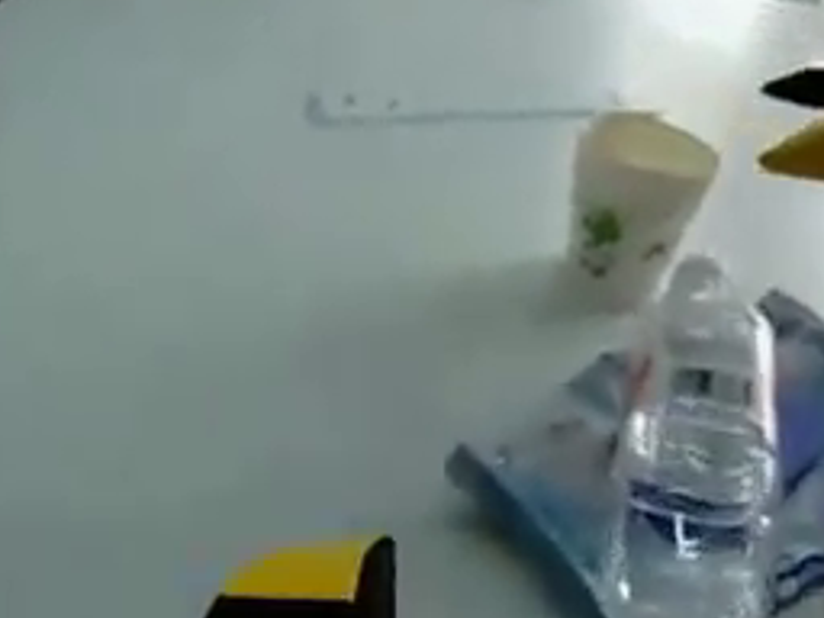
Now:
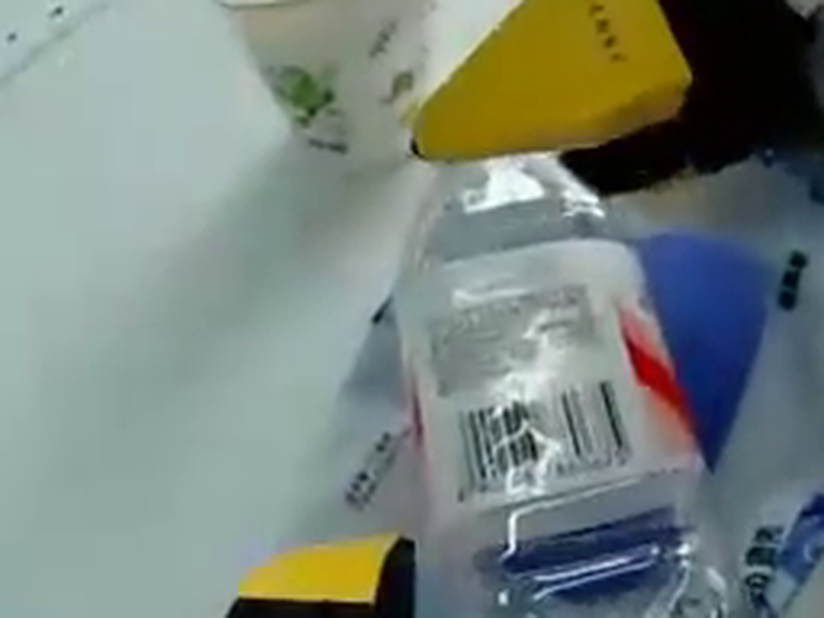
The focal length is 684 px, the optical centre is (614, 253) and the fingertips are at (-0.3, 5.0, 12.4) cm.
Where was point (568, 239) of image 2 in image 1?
[748, 330]
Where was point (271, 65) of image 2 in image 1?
[588, 201]
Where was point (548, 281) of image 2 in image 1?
[734, 342]
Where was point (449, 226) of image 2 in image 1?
[684, 308]
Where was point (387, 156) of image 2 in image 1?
[629, 291]
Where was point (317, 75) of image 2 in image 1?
[619, 218]
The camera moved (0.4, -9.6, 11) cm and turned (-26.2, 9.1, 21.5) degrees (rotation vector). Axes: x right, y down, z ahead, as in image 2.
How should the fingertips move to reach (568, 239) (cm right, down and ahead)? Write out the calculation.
Match in image 1: (748, 330)
Lens distortion: small
With the camera's turn undone = (748, 330) rotated by (26.2, -9.1, -21.5) degrees = (602, -22)
Disparity in y = -22 - 239 = -261 px
Pixels from centre = -22 - 253 = -275 px
Depth = (focal length × move down - pixels from centre × move ahead) / disparity = (684 × (-9.6) - (-275) × 11) / (-261) = (-6566.4 - (-3025)) / (-261) = -3541.4 / (-261) = 13.6 cm
Right of the camera = (x - centre x) × depth / focal length = (568 - 614) × 13.6 / 684 = -0.9 cm
Down from the camera = (y - centre y) × depth / focal length = (239 - 253) × 13.6 / 684 = -0.3 cm
Offset = (right, down, depth) - fingertips = (-0.9, -0.3, 13.6) - (-0.3, 5.0, 12.4) = (-0.6, -5.3, 1.2) cm
Is that point where the fingertips would close? no
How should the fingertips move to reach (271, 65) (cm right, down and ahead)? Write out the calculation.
Match in image 1: (588, 201)
Lens distortion: too large to triangulate
Depth ≈ 17.4 cm
Right of the camera ≈ -9.9 cm
Down from the camera ≈ -5.4 cm
Offset = (right, down, depth) - fingertips = (-9.9, -5.4, 17.4) - (-0.3, 5.0, 12.4) = (-9.6, -10.4, 5.0) cm
Is that point where the fingertips would close? no
